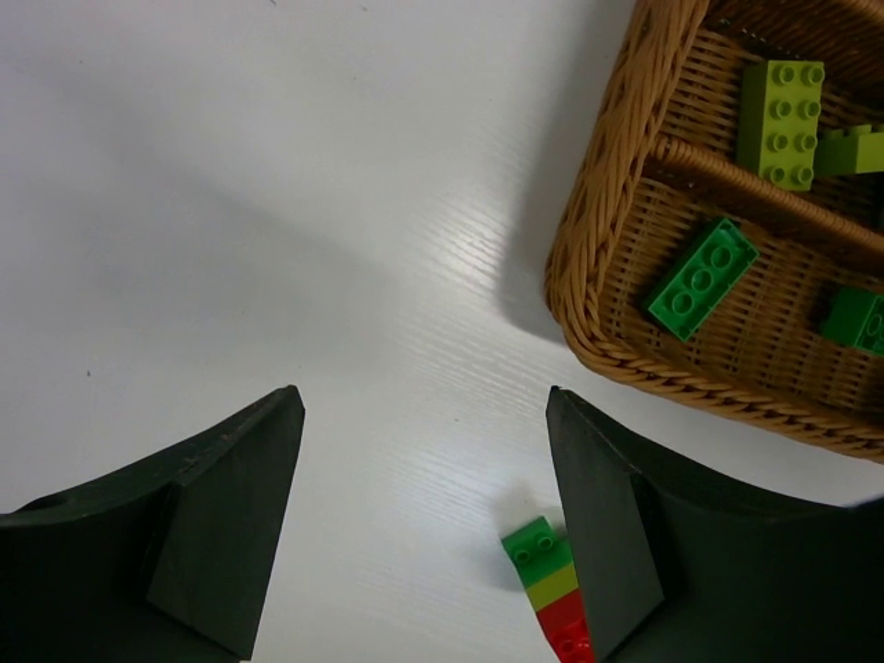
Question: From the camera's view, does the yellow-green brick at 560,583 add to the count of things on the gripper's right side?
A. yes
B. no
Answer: A

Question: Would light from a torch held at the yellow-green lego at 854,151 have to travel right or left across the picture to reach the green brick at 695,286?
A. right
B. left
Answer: B

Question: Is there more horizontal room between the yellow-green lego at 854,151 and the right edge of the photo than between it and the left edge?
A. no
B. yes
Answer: A

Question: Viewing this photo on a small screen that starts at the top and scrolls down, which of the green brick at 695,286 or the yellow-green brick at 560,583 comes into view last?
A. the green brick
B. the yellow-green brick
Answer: B

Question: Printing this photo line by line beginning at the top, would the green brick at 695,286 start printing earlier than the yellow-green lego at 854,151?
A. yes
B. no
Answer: B

